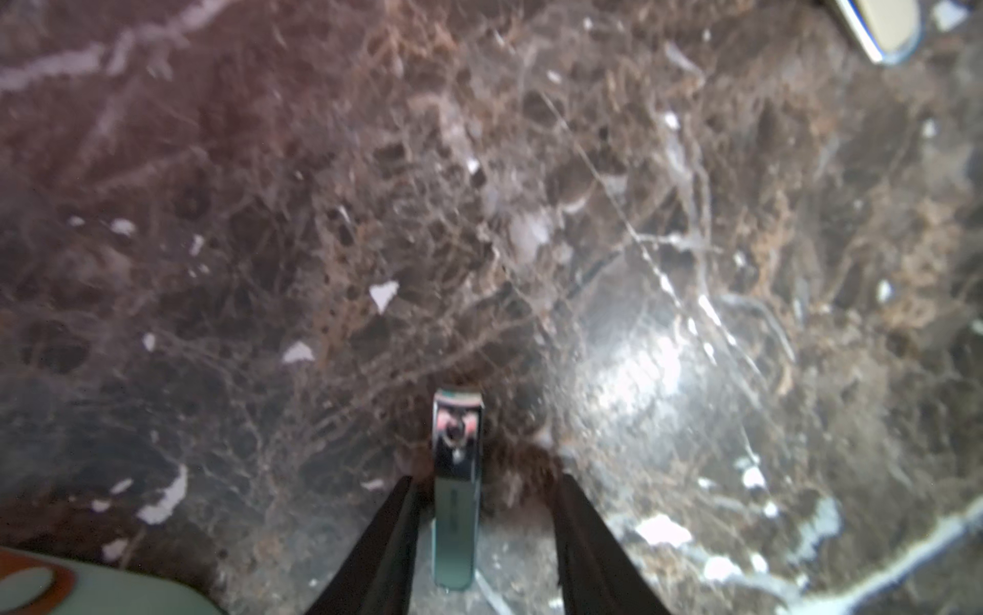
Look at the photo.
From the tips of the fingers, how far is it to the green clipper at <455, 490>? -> 0.01 meters
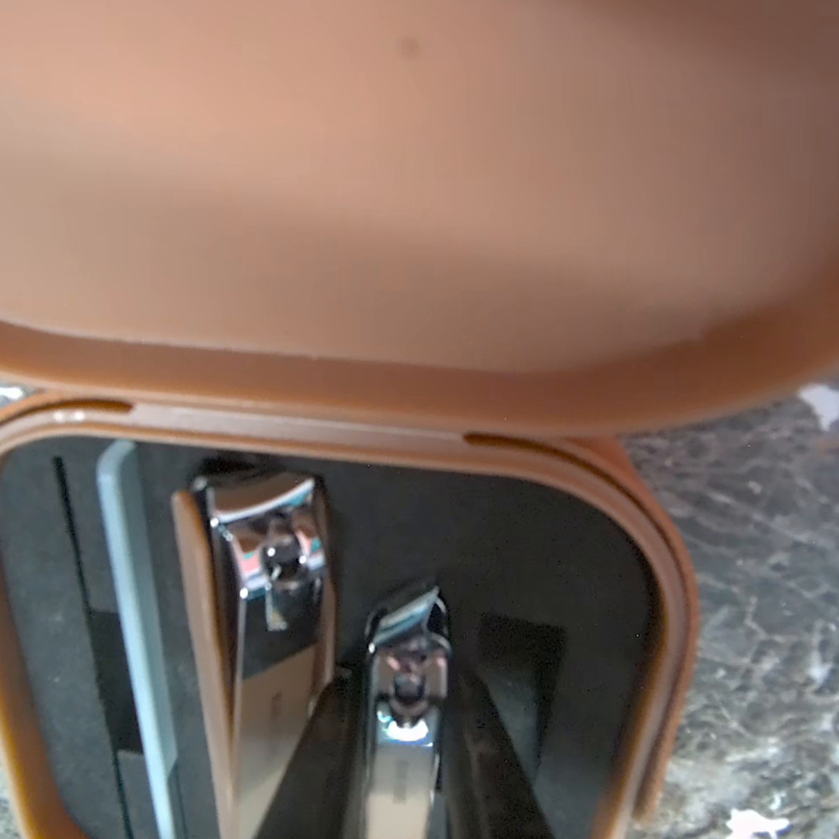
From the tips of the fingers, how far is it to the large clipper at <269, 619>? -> 0.03 meters
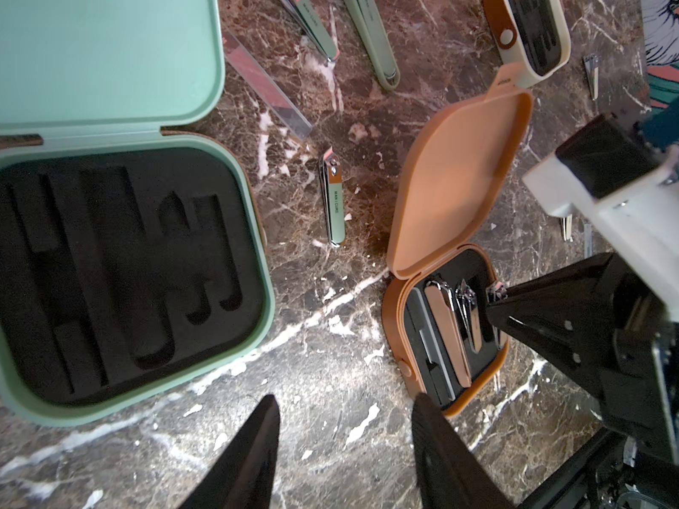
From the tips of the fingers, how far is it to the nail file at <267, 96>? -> 0.17 meters
